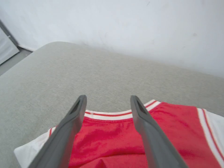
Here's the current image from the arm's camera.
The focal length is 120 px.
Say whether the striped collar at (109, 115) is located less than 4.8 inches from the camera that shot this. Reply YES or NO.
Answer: NO
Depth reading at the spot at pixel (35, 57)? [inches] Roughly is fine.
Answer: 19 inches
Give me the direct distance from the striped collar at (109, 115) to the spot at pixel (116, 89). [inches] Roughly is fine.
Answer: 3 inches
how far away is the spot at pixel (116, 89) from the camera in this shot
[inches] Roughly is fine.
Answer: 12 inches
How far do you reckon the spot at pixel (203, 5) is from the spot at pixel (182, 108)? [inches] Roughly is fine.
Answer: 11 inches
